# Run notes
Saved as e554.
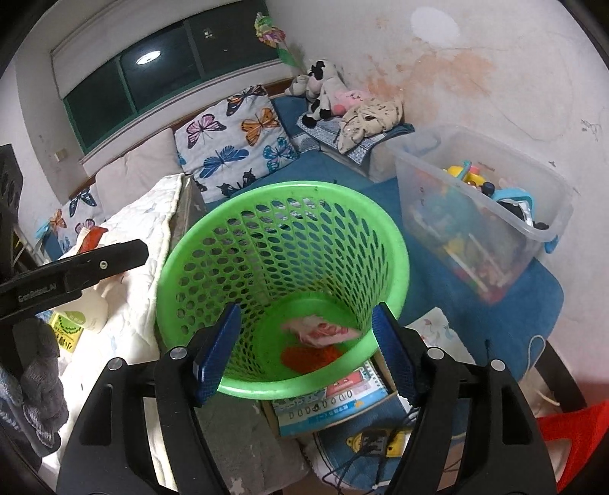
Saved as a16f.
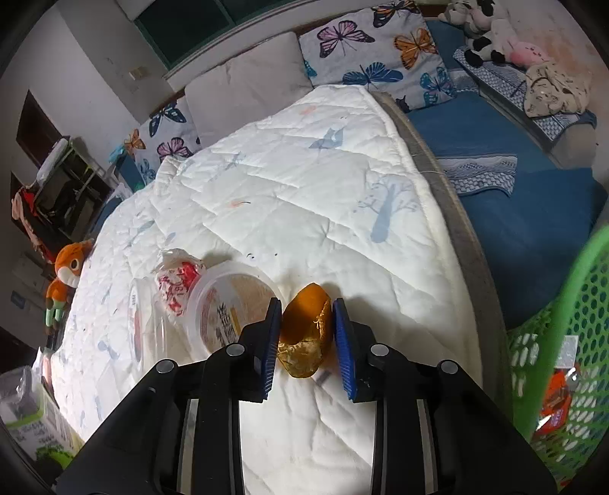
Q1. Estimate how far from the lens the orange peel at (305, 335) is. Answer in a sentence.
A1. By my estimate, the orange peel at (305, 335) is 110 mm from the camera.

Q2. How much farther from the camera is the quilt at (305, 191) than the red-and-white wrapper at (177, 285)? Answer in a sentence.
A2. The distance from the camera to the quilt at (305, 191) exceeds that to the red-and-white wrapper at (177, 285) by 58 mm.

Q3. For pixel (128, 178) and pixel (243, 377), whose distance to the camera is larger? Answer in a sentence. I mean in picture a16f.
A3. Between pixel (128, 178) and pixel (243, 377), the object deeper in the scene is pixel (128, 178).

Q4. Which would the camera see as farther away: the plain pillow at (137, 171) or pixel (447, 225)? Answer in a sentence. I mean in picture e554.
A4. For the plain pillow at (137, 171) versus pixel (447, 225), the deeper object is the plain pillow at (137, 171).

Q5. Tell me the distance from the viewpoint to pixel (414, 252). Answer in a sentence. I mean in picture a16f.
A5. Pixel (414, 252) sits 137 mm from the camera.

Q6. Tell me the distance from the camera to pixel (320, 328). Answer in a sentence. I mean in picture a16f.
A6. Measured from the camera, pixel (320, 328) is 111 mm away.

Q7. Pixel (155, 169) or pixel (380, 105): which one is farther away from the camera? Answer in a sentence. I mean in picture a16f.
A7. Looking at pixel (155, 169) and pixel (380, 105), the one further back is pixel (155, 169).

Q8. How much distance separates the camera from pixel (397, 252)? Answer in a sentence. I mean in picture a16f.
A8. Pixel (397, 252) sits 141 mm from the camera.

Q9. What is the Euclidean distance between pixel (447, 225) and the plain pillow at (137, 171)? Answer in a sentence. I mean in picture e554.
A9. The Euclidean distance from pixel (447, 225) to the plain pillow at (137, 171) measures 1352 mm.

